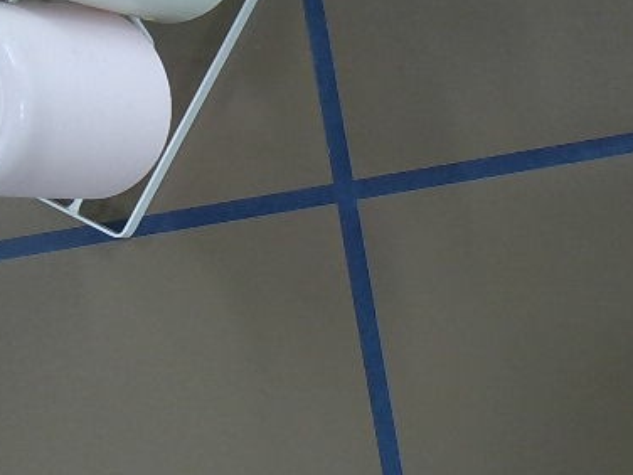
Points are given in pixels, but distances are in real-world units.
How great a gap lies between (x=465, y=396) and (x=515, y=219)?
0.090m

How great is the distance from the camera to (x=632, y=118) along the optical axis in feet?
1.261

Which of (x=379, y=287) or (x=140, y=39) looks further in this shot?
(x=379, y=287)

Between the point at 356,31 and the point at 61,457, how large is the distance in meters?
0.258

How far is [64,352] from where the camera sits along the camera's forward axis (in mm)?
391

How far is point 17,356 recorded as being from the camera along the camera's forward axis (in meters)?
0.392

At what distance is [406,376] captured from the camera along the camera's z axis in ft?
1.260

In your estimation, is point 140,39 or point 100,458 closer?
point 140,39

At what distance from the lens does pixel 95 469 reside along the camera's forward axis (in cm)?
38.8

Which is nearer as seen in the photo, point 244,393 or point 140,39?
point 140,39

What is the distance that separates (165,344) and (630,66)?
267 mm

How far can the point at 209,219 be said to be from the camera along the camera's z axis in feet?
1.283

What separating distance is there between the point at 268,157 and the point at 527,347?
15.9cm

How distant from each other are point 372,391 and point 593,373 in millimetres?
108

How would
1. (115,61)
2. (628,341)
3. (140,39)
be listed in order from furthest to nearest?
(628,341) → (140,39) → (115,61)

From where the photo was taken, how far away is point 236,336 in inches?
15.28

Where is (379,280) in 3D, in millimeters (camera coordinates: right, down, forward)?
(31, 21, 386)

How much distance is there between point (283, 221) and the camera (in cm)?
39.0

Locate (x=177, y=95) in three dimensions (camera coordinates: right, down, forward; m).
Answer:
(-0.069, -0.071, 0.393)

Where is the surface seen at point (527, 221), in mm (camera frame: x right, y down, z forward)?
(104, -8, 385)

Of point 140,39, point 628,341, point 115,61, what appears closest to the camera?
point 115,61

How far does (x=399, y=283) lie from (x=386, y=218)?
0.033m

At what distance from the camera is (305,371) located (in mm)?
386
